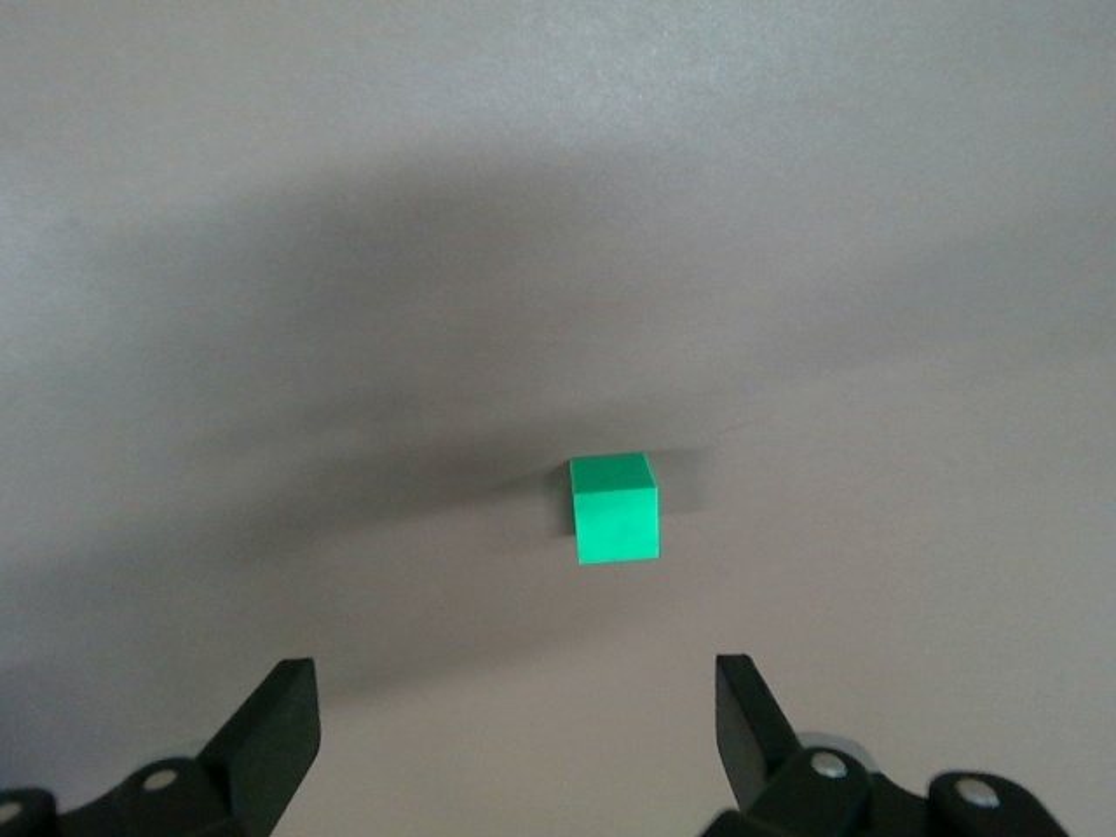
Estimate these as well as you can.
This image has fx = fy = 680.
The true width of the green cube is 0.036 m.
In this image, the depth of the green cube is roughly 0.284 m.
